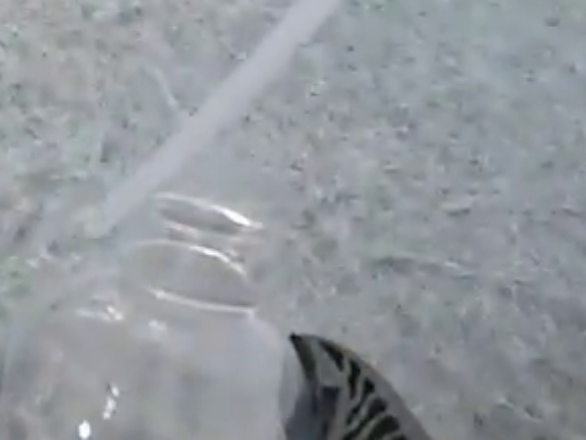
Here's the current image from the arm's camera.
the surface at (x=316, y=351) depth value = 129 millimeters
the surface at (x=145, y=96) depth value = 298 millimeters
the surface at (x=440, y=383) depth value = 282 millimeters
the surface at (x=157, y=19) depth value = 322 millimeters
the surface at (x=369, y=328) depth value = 283 millimeters
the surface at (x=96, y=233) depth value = 262 millimeters
